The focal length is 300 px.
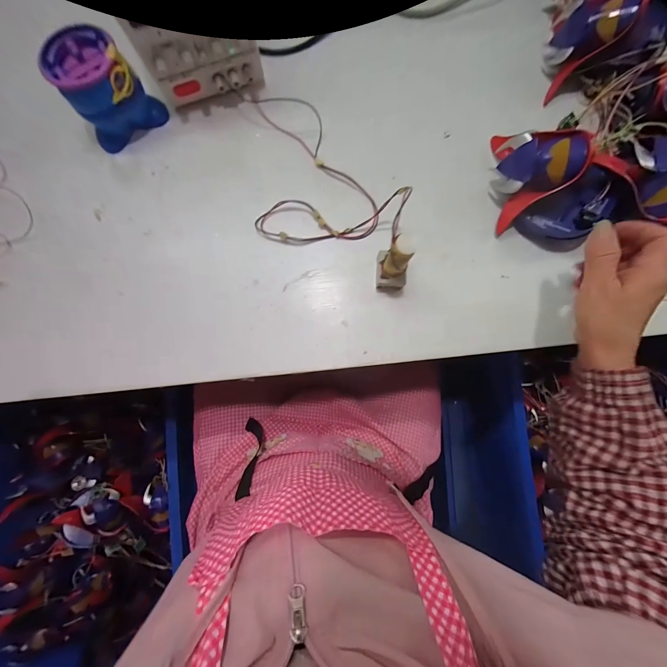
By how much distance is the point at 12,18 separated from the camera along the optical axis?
40.1cm

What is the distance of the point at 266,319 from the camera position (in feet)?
1.20

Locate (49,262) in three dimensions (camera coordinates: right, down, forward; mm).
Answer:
(-341, -85, 356)

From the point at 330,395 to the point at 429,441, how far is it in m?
0.19

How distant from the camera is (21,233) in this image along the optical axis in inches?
14.70

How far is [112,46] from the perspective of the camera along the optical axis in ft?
1.04

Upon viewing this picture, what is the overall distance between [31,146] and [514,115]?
0.63 metres

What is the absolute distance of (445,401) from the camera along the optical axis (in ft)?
2.40

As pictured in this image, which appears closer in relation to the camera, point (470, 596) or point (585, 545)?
point (470, 596)

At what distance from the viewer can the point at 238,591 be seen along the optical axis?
7.61 inches

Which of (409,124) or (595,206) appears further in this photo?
(409,124)

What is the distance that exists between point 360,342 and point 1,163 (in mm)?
501

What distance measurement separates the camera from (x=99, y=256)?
1.207ft

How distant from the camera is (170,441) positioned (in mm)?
584

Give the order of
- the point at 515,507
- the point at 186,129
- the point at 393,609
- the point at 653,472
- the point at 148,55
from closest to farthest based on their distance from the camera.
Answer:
1. the point at 393,609
2. the point at 653,472
3. the point at 148,55
4. the point at 186,129
5. the point at 515,507

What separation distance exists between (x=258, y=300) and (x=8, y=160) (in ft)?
1.18

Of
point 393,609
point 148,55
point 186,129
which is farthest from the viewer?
point 186,129

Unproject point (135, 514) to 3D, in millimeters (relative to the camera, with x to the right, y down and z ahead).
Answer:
(-385, 353, 576)

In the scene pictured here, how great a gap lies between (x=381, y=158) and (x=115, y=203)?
0.35m

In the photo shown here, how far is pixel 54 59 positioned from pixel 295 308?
36.9 cm

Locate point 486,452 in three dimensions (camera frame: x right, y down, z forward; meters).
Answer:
(0.319, 0.250, 0.619)

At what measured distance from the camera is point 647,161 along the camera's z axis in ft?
1.03

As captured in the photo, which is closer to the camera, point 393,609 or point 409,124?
point 393,609
